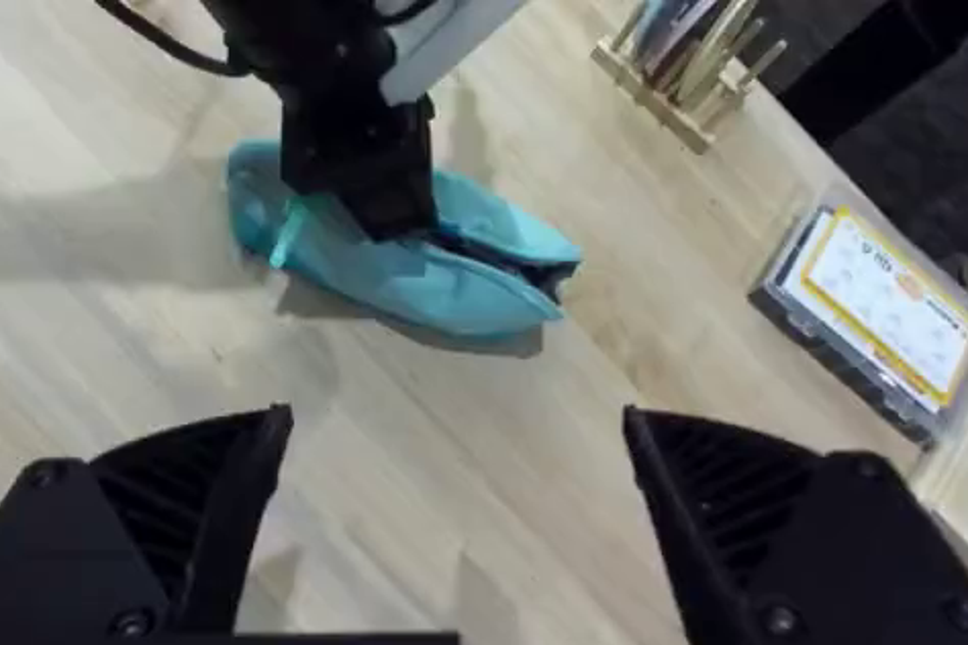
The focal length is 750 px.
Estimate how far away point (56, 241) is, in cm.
46.6
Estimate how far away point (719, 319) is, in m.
0.594
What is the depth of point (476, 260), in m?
0.497
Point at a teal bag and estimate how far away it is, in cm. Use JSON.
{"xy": [466, 278], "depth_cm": 45.3}
